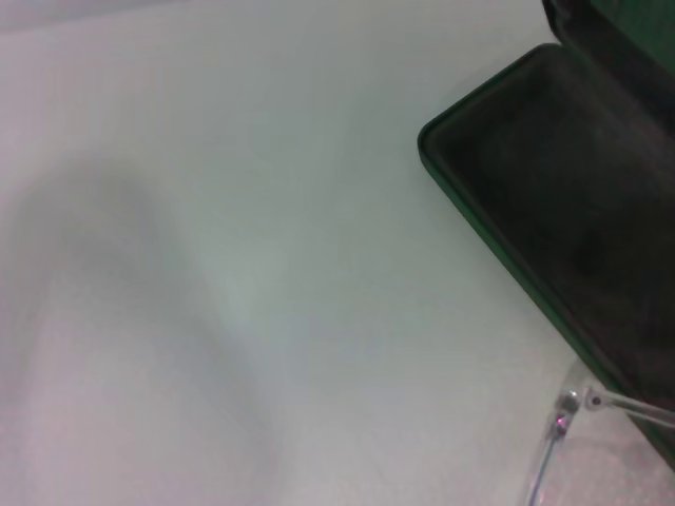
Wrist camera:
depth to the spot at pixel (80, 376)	10.0 inches
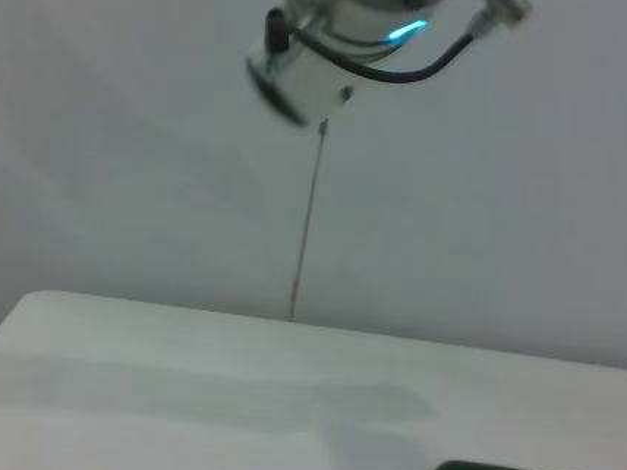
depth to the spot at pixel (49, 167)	26.9 inches
